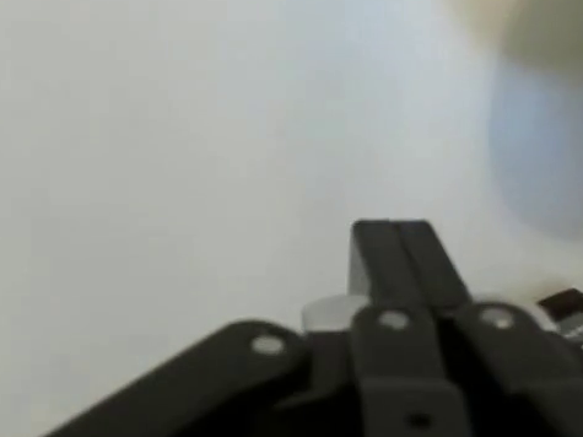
If you measured from the camera, would the point at [49, 66] or the point at [405, 75] be closer?
The point at [49, 66]

If you measured from the camera, would the point at [523, 143] or the point at [178, 49] be closer?
The point at [178, 49]

If you measured from the camera, would the point at [50, 23] or the point at [284, 30] be closer?
The point at [50, 23]

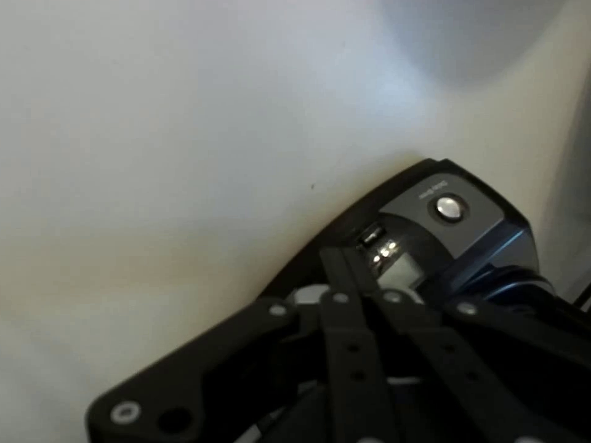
If you measured from the camera, would the point at [391, 255] or the point at [128, 67] be closer?
The point at [128, 67]

If you measured from the camera, would the point at [98, 238] or the point at [382, 371] be closer?
The point at [382, 371]

If you measured from the camera, would the point at [68, 282] or the point at [53, 67] be closer?
The point at [53, 67]

